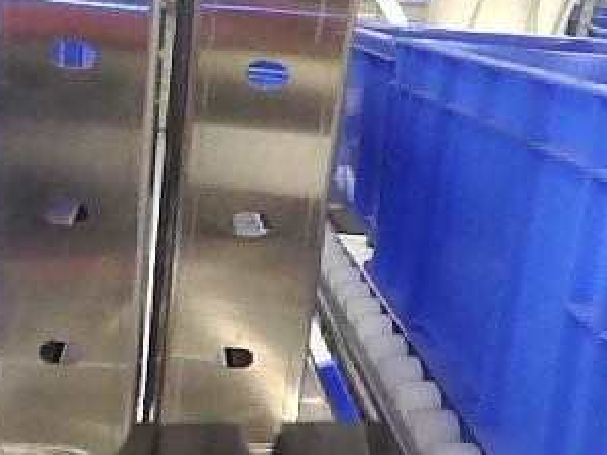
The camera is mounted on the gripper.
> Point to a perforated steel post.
(x=103, y=115)
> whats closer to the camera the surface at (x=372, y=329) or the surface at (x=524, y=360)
The surface at (x=524, y=360).
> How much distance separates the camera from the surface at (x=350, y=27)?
298 mm.
